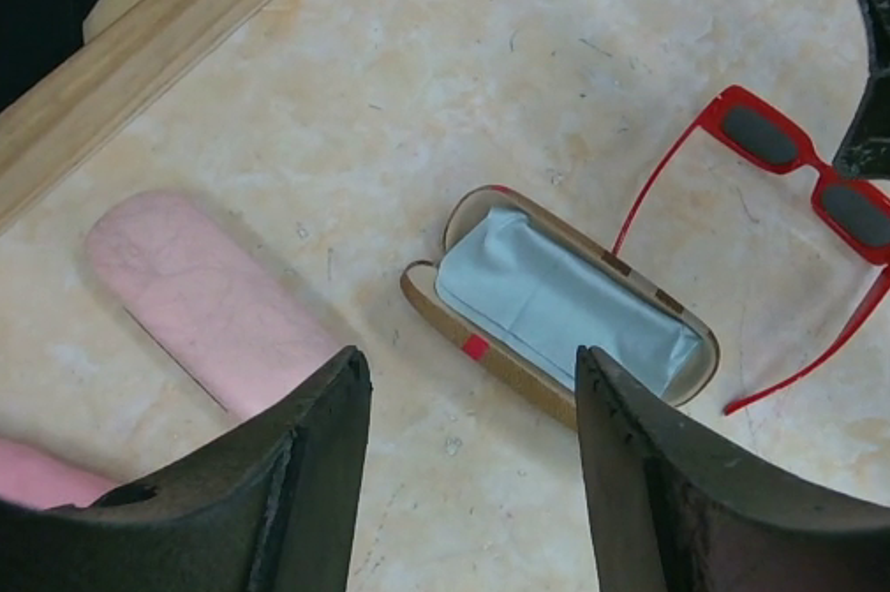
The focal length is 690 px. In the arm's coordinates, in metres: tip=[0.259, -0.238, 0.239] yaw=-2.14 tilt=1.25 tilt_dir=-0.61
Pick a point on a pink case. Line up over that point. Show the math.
Pink case: at (235, 328)
Where the gripper would land: (428, 469)
Offset right in the image ~ -0.095 m
Offset up in the image ~ 0.060 m
Image right, in the arm's axes = (cos(yaw), sin(yaw)) = (cos(-2.14), sin(-2.14)) = (-0.539, -0.842)
Image up, in the arm's axes = (-sin(yaw), cos(yaw)) = (0.842, -0.539)
Move = offset right * image right + offset up * image up = -0.095 * (-0.539, -0.842) + 0.060 * (0.842, -0.539) = (0.102, 0.048) m
New position = tip + move = (0.259, -0.238) + (0.102, 0.048) = (0.361, -0.190) m
Distance to move = sqrt(0.102**2 + 0.048**2) = 0.113 m
Lined up before the move (within 0.02 m)? 0.113 >= 0.02, so no
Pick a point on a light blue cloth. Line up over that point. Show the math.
Light blue cloth: at (508, 279)
Where the gripper would land: (428, 469)
Offset right in the image ~ 0.040 m
Offset up in the image ~ 0.097 m
Image right, in the arm's axes = (cos(yaw), sin(yaw)) = (cos(-2.14), sin(-2.14)) = (-0.539, -0.842)
Image up, in the arm's axes = (-sin(yaw), cos(yaw)) = (0.842, -0.539)
Move = offset right * image right + offset up * image up = 0.040 * (-0.539, -0.842) + 0.097 * (0.842, -0.539) = (0.060, -0.086) m
New position = tip + move = (0.259, -0.238) + (0.060, -0.086) = (0.319, -0.324) m
Distance to move = sqrt(0.060**2 + (-0.086)**2) = 0.105 m
Lined up before the move (within 0.02 m)? 0.105 >= 0.02, so no
